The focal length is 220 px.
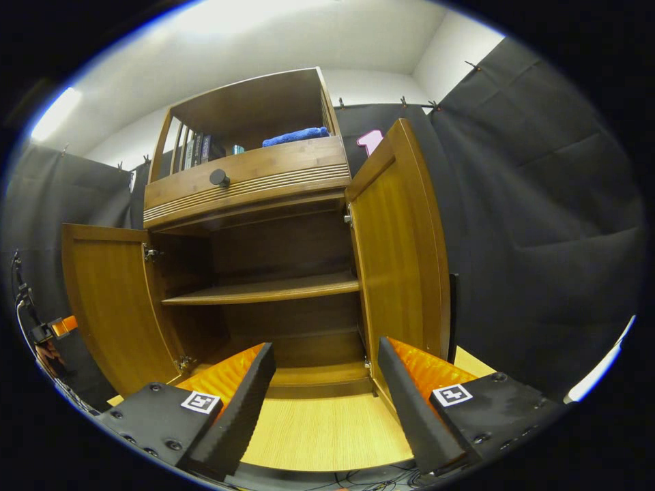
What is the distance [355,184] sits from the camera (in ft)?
1.445

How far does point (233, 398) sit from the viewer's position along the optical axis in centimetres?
6.8

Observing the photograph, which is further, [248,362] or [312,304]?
[312,304]

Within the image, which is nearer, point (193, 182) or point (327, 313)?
point (193, 182)

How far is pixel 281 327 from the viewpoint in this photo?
0.918 metres

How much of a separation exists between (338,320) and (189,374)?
2.266 feet

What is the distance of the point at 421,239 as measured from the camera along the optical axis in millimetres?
214

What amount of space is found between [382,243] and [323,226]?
0.570 meters

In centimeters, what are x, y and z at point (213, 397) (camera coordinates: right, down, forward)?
(-4.8, 7.4, 6.2)

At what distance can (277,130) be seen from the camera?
2.771ft

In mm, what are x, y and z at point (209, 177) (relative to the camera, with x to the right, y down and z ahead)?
(-297, -198, 475)

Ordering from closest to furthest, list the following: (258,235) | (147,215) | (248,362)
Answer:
(248,362), (147,215), (258,235)

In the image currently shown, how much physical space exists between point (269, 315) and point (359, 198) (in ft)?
2.417

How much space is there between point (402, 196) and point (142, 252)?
2.358ft

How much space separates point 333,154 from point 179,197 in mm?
450

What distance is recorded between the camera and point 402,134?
20.7cm

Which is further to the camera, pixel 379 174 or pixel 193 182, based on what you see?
pixel 193 182

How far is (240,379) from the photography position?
0.088m

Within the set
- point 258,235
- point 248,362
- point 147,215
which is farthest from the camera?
point 258,235

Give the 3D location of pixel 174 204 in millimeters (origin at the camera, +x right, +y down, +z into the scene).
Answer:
(-426, -133, 494)

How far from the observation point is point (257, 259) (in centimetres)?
88.7

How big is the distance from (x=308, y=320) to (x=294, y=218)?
0.513 meters

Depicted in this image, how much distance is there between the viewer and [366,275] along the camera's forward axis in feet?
1.590
